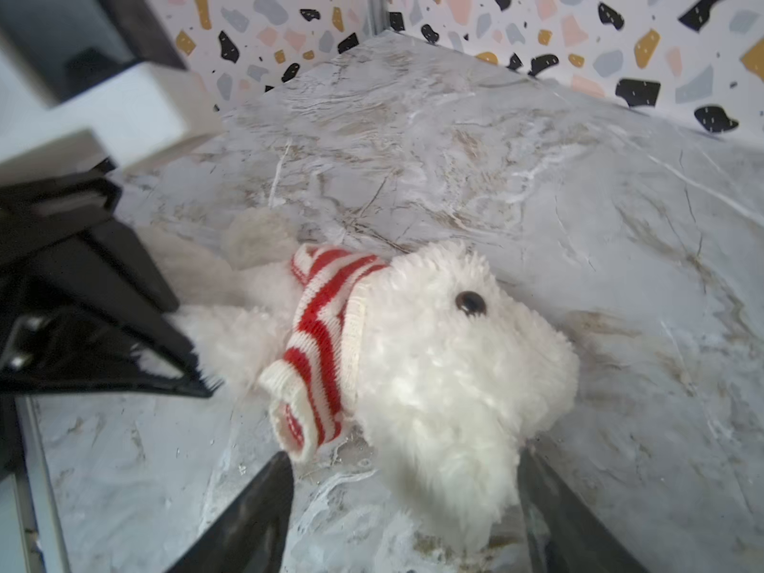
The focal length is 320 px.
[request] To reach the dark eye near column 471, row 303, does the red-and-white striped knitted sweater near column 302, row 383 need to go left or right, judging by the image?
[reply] Right.
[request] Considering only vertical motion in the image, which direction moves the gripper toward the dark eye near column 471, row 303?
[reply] Up.
